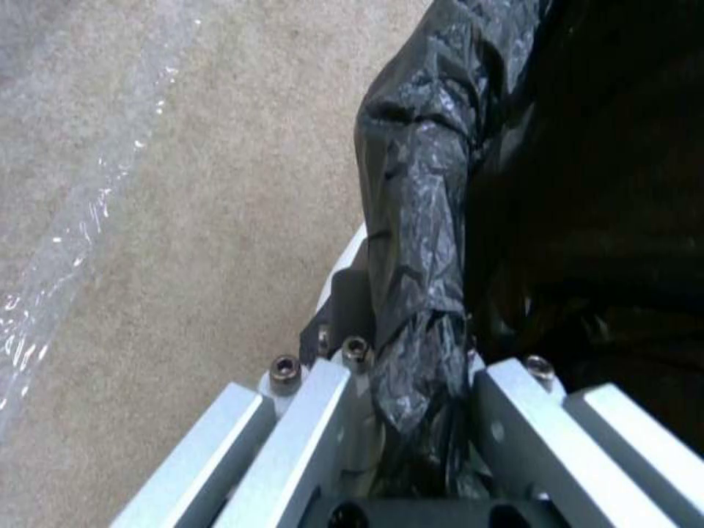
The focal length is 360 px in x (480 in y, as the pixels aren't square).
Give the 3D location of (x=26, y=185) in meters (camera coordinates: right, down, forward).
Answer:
(-0.320, -0.057, 0.350)

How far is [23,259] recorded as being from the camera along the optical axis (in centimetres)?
33.0

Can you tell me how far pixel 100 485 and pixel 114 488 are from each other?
0.011 m

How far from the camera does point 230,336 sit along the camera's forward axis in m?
0.364

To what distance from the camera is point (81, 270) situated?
1.121 ft

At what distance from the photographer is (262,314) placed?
1.248ft

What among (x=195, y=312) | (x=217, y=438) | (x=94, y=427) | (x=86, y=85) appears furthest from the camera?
(x=86, y=85)

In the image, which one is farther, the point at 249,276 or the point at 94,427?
the point at 249,276

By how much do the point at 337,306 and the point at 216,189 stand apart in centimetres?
33.4

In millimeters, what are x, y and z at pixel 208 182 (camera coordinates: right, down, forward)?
(-163, -69, 408)

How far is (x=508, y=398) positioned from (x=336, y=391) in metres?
0.038

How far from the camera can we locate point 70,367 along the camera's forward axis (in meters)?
0.315

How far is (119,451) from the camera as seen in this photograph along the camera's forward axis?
307 millimetres

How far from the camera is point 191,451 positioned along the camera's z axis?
70 millimetres

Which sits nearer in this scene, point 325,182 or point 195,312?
point 195,312

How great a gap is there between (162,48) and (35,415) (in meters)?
0.332

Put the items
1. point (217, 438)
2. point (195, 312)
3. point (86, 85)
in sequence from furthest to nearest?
point (86, 85), point (195, 312), point (217, 438)

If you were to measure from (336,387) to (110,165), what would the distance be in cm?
40.4

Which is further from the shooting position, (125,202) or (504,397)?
(125,202)

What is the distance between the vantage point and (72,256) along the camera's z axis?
0.343 m

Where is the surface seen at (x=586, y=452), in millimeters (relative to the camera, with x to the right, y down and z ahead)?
(42, 25, 63)

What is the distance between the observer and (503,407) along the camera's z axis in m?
0.079

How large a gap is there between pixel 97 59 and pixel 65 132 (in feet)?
0.269
